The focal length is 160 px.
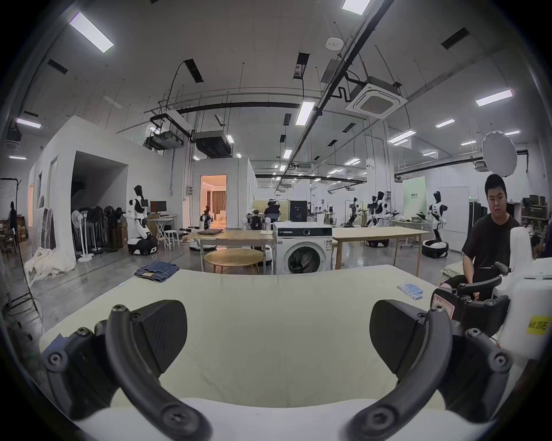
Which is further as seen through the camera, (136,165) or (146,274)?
(136,165)

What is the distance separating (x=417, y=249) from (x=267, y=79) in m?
6.757

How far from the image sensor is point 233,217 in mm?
6357

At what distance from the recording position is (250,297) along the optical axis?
2.561 ft

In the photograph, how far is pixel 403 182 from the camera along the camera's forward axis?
14.394 feet

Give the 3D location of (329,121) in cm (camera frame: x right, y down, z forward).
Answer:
(249.5, -465.9, 646.9)

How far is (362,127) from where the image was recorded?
20.981ft

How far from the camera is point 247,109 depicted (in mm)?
5720

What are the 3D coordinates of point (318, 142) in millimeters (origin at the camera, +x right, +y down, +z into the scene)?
(2434, -4555, 8598)

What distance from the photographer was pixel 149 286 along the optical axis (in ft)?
2.350

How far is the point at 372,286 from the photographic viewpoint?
0.835 metres

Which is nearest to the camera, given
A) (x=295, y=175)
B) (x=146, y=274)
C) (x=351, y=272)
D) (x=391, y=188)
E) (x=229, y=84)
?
(x=146, y=274)

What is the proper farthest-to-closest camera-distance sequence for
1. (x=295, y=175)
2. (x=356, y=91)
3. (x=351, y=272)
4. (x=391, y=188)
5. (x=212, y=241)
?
1. (x=295, y=175)
2. (x=391, y=188)
3. (x=356, y=91)
4. (x=212, y=241)
5. (x=351, y=272)

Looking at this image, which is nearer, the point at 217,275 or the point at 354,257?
the point at 217,275

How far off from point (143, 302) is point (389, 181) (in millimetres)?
7792

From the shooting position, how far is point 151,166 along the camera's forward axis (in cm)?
431.6

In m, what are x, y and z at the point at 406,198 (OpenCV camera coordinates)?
(4.290, -0.738, 4.291)

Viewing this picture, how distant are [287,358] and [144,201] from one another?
13.053 feet

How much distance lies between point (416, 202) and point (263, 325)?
5481 millimetres

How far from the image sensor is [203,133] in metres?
4.551

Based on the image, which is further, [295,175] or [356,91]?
[295,175]

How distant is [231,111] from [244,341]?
7.588m

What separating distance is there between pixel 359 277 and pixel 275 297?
0.611 m
